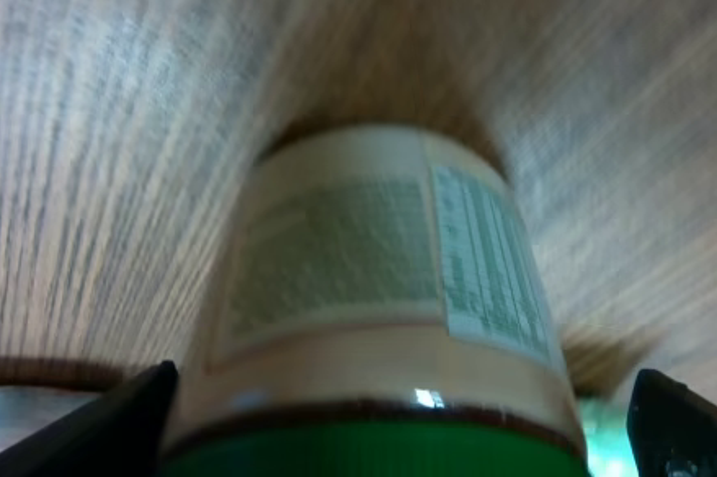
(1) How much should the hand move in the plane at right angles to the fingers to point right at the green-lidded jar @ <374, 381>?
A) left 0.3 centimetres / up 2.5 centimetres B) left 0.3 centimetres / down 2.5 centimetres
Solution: A)
